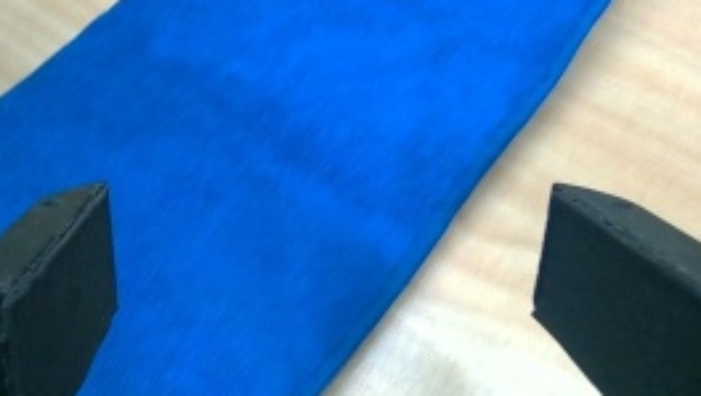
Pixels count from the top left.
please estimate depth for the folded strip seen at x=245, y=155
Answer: 174 millimetres
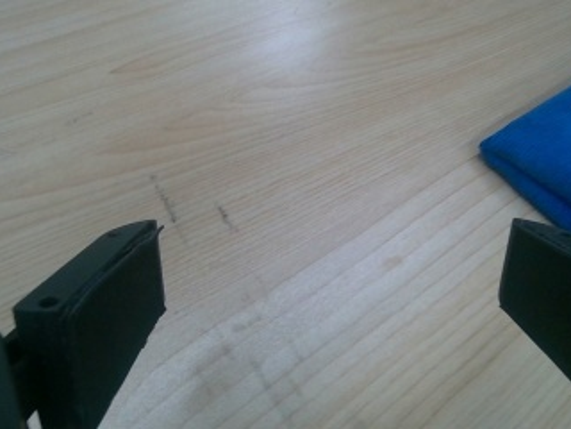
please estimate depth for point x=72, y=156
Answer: 192 millimetres
